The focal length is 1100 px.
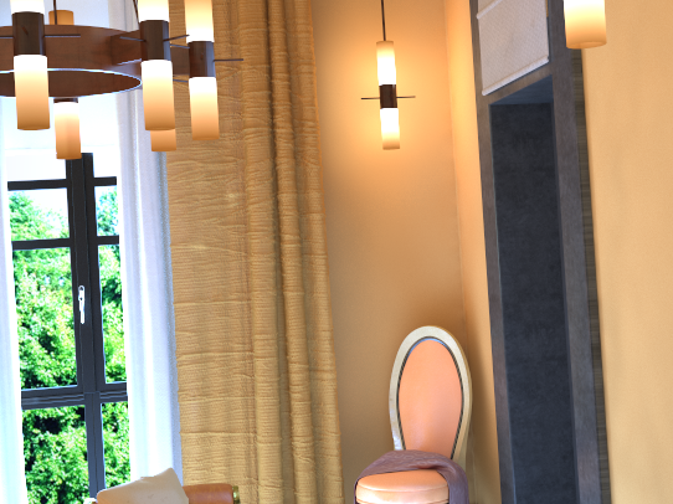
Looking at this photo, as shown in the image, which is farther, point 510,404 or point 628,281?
point 510,404

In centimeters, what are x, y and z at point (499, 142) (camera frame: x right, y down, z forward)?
(73, -49, 487)

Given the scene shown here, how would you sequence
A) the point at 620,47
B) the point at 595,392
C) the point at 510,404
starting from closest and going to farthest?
the point at 620,47 → the point at 595,392 → the point at 510,404

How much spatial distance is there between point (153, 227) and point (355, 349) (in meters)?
1.18

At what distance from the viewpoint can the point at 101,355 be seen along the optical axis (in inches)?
224

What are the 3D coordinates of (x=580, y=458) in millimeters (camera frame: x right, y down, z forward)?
(889, 753, 3994)

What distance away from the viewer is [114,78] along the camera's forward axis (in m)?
3.79

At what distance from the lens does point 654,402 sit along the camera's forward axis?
3.40 metres

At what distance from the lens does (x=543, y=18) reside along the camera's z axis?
403 centimetres

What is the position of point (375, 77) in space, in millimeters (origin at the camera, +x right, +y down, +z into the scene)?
(201, -895, 5617)

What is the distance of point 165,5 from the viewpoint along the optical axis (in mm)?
3247

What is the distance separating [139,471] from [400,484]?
1297 millimetres

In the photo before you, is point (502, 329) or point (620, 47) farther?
point (502, 329)

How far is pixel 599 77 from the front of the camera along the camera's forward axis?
12.0 ft

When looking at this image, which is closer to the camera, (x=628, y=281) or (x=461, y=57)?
(x=628, y=281)

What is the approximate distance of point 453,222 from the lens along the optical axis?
567cm

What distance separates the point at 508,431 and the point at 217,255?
5.32ft

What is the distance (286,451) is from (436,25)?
2.29 m

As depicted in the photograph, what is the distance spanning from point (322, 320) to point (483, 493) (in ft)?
3.95

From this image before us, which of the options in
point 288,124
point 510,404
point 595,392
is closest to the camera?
point 595,392

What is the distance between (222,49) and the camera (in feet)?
17.6

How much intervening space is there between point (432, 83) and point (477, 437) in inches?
72.0

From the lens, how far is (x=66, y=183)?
566 cm
